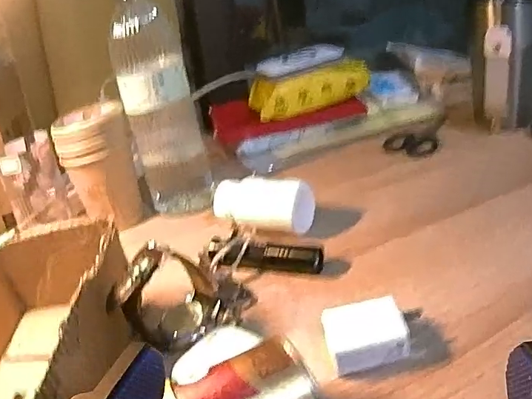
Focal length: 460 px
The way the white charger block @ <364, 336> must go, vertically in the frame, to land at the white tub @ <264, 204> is up.
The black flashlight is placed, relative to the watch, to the right in this shot.
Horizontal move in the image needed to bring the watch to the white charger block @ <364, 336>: right.
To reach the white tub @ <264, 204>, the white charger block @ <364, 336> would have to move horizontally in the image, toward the left.
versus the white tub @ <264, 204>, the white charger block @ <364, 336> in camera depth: closer
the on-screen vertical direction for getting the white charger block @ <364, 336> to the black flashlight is up
